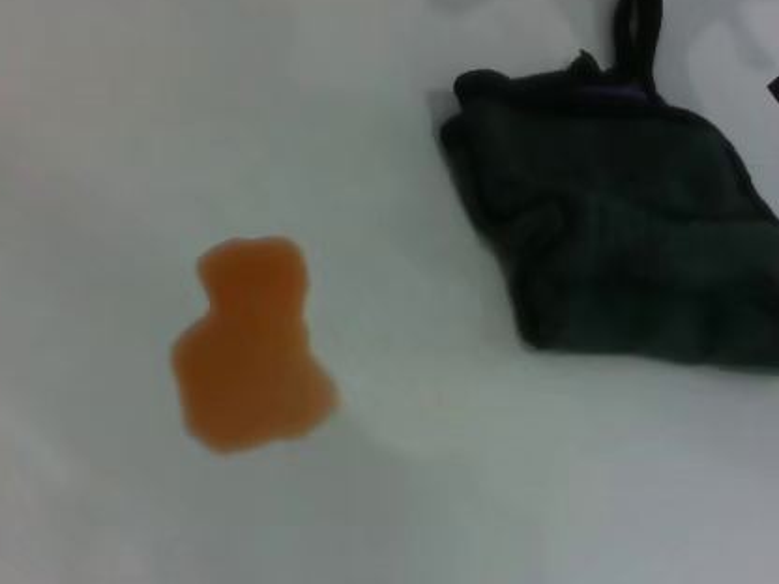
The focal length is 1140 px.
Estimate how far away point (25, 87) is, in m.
0.290
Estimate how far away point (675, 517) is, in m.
0.330
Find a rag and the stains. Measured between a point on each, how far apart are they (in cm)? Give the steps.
Rag: at (637, 225), depth ~ 32.3 cm
Stains: at (253, 350), depth ~ 29.1 cm
Gap in the image plane ~ 11.2 cm
Depth gap = 32.3 - 29.1 = 3.2 cm
Total distance = sqrt(gap in the image plane**2 + depth gap**2) = sqrt(11.2**2 + 3.2**2) = 11.6 cm
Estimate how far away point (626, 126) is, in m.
0.356
